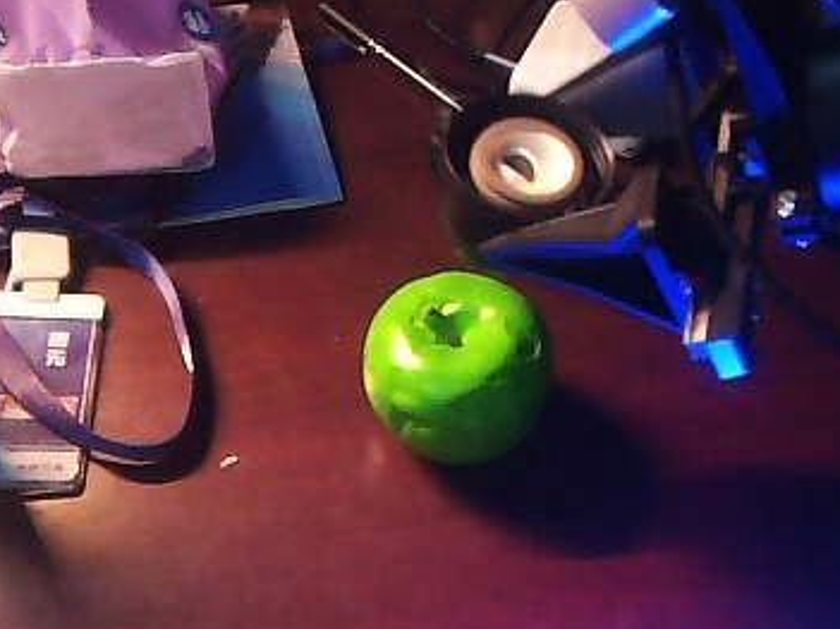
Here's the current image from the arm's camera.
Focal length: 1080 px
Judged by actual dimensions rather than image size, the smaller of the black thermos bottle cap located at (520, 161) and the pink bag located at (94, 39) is the black thermos bottle cap.
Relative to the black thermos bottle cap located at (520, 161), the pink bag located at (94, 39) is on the left in the image.
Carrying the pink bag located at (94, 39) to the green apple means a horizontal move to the right in the frame.
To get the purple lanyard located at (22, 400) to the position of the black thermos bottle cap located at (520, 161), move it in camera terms 22 cm right, 8 cm up and 9 cm back.
